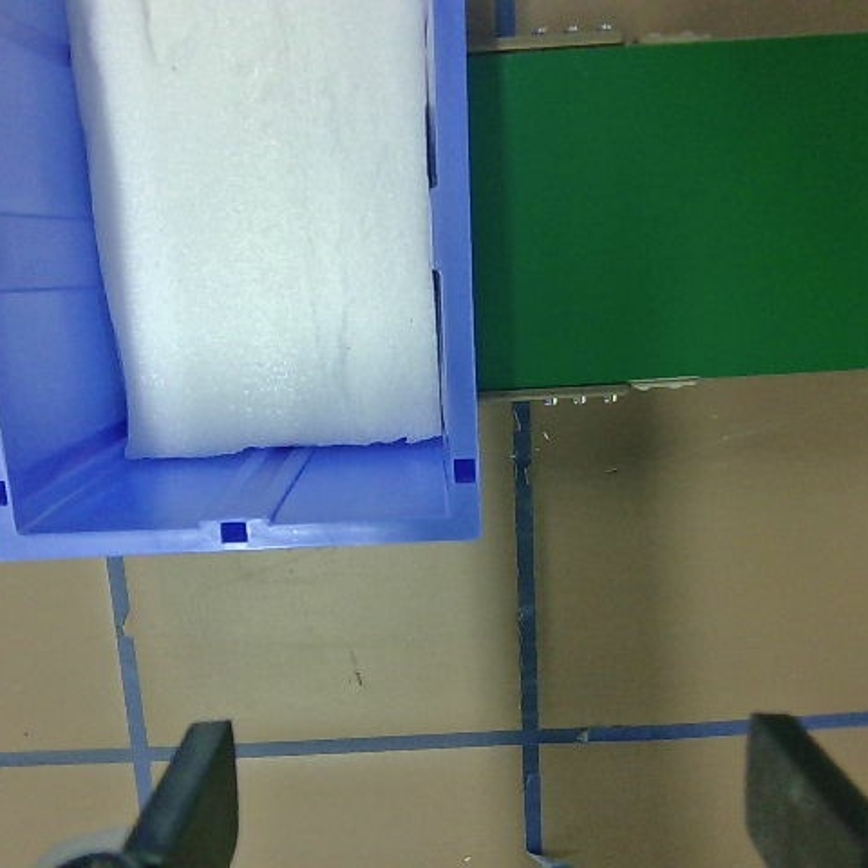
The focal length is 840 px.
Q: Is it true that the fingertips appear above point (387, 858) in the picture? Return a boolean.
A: True.
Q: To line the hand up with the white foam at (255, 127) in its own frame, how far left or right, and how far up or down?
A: Shift 3.7 in left and 7.1 in up.
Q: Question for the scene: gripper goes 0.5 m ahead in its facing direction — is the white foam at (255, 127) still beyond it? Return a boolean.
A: false
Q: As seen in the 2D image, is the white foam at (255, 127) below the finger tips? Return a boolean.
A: False.
